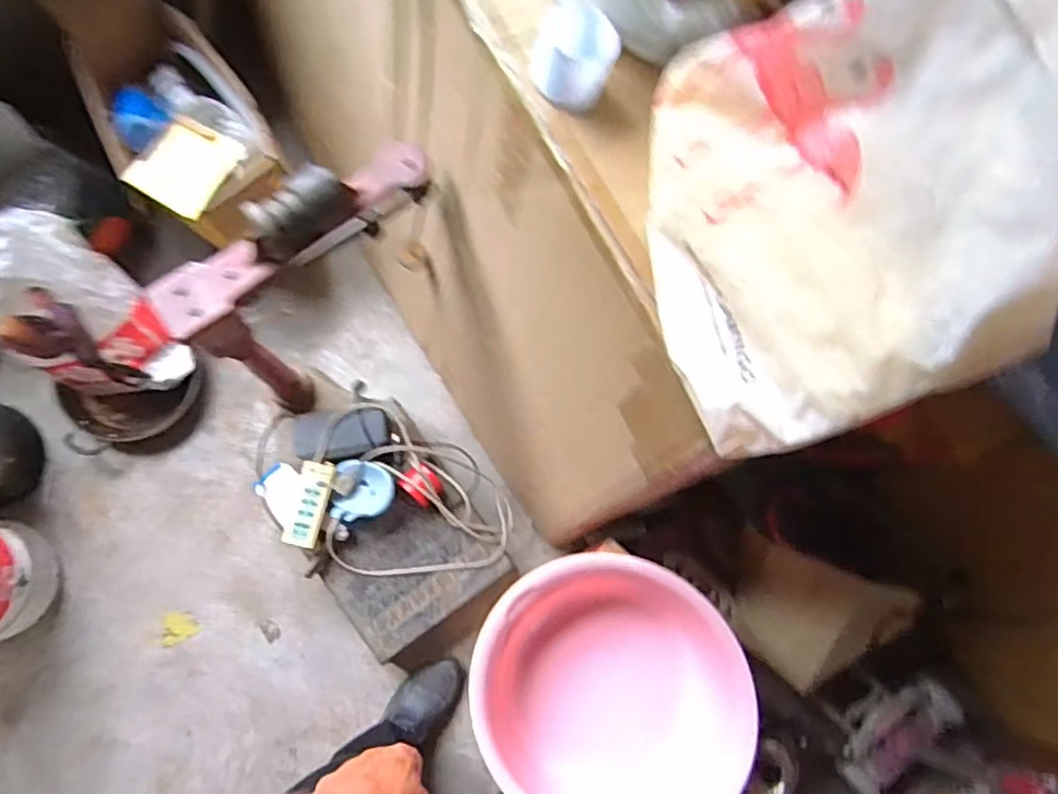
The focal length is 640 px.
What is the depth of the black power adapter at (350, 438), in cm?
116.7
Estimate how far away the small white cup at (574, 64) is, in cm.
60.8
